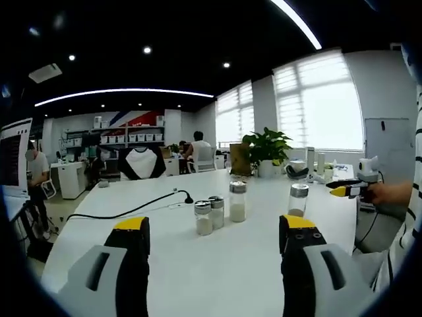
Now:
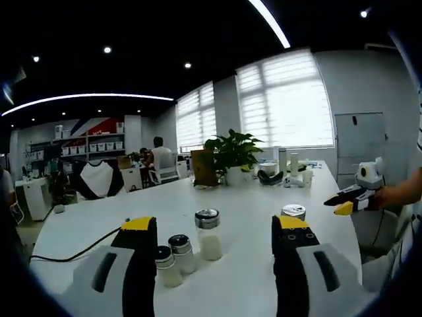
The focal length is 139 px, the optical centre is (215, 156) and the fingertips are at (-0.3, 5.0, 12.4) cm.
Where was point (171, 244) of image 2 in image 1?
[210, 200]
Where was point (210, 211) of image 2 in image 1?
[241, 182]
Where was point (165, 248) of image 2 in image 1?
[206, 202]
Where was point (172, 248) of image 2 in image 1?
[210, 203]
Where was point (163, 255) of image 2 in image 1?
[204, 205]
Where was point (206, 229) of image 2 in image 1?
[236, 193]
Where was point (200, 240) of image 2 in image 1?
[230, 205]
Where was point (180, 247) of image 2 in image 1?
[217, 202]
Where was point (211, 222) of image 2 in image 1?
[240, 188]
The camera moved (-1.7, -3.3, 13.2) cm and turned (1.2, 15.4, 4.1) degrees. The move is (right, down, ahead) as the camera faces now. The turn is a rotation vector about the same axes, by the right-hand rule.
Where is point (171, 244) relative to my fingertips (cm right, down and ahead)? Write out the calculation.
Match in image 1: (210, 200)
Lens distortion: too large to triangulate
Depth ≈ 20.9 cm
Right of the camera ≈ -8.3 cm
Down from the camera ≈ 16.3 cm
From the fingertips = (right, down, depth) − fingertips = (-8.3, 16.3, 20.9) − (-0.3, 5.0, 12.4) = (-8.0, 11.3, 8.5) cm
If I closed now, would that point be between the fingertips? no
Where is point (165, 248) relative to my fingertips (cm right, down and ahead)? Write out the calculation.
Match in image 1: (206, 202)
Lens distortion: too large to triangulate
Depth ≈ 19.6 cm
Right of the camera ≈ -8.9 cm
Down from the camera ≈ 16.5 cm
From the fingertips = (right, down, depth) − fingertips = (-8.9, 16.5, 19.6) − (-0.3, 5.0, 12.4) = (-8.6, 11.5, 7.2) cm
If I closed now, would that point be between the fingertips? no
